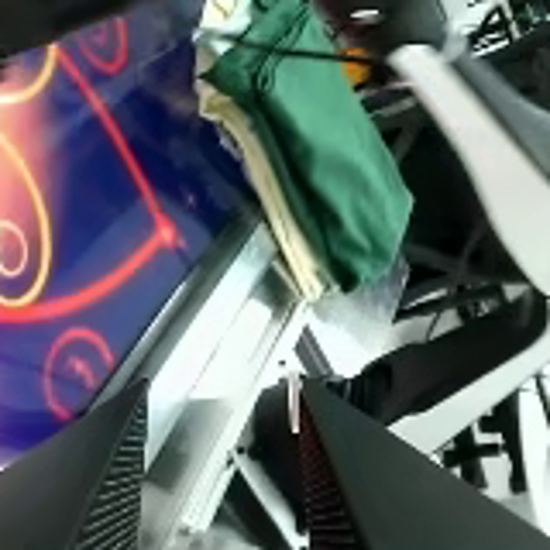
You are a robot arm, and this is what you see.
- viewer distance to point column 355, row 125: 93 cm.
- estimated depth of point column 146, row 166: 76 cm.
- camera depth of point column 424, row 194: 171 cm.
